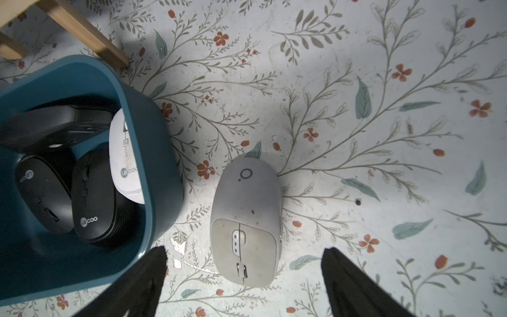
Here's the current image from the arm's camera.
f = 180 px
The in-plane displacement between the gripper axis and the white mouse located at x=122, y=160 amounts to 11.8 centimeters to the left and 1.0 centimeters up.
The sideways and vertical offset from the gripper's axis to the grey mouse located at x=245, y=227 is 0.2 centimeters to the left and 2.1 centimeters down.
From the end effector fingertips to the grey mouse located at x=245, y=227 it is 4.4 centimeters.
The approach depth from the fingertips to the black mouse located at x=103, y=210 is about 7.0 centimeters.
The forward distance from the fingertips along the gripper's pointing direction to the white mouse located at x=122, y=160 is 8.4 centimeters.
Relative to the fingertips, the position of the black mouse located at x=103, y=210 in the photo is higher.
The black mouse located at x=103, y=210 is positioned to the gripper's left.
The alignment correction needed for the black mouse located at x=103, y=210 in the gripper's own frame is 14.2 centimeters to the left and 3.5 centimeters down.
